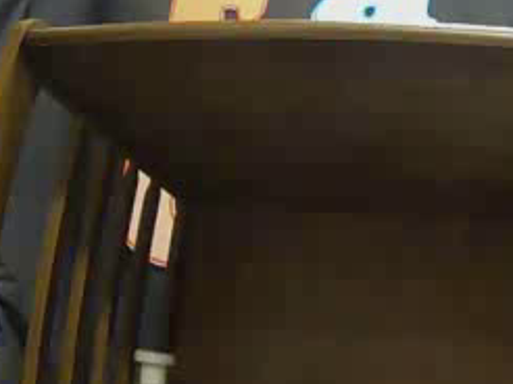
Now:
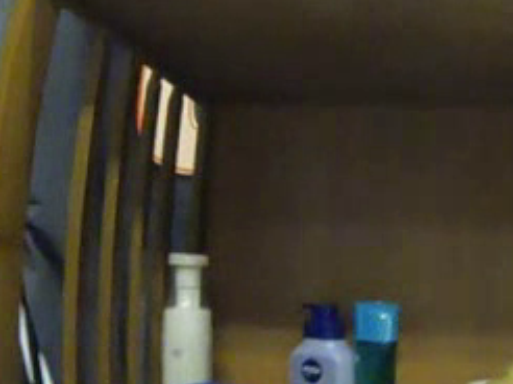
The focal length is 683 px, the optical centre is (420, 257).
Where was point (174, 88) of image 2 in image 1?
[150, 181]
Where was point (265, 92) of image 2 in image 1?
[242, 193]
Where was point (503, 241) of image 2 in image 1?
[477, 351]
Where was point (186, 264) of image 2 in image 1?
[152, 361]
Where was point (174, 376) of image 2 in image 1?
out of view
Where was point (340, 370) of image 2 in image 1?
out of view
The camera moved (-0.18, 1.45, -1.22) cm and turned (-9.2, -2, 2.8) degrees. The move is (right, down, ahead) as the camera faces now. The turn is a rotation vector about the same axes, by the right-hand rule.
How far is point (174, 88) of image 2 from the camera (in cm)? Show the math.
Match in image 1: (150, 181)
Lens distortion: too large to triangulate
Estimated depth ≈ 63.7 cm
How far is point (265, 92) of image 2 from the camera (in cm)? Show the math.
Match in image 1: (242, 193)
Lens distortion: too large to triangulate
Estimated depth ≈ 68.6 cm
